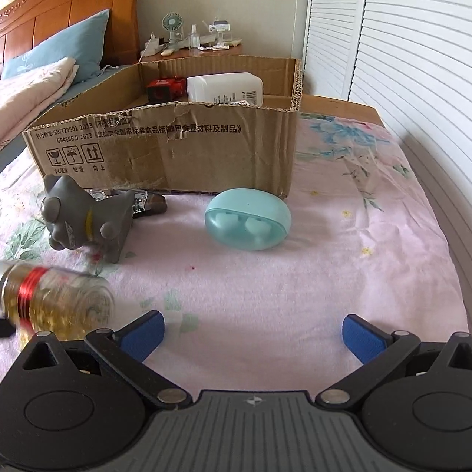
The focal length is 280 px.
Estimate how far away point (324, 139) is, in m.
0.289
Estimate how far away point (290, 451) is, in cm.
3.8
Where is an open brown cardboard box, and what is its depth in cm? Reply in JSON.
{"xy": [175, 154], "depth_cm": 18.8}
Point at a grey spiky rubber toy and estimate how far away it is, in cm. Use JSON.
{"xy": [86, 220], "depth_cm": 15.7}
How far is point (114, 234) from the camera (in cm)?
15.5
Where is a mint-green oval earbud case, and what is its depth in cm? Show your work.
Pixel: (248, 218)
Endpoints: (205, 210), (290, 227)
Span in pixels = sqrt((290 - 205)^2 + (227 - 210)^2) = 87 px
True span: about 5.8 cm
Distance from the camera = focal length * true span / span in pixels = 280 * 5.8 / 87 = 18.7 cm
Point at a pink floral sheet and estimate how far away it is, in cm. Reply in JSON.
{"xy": [301, 280], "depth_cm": 17.0}
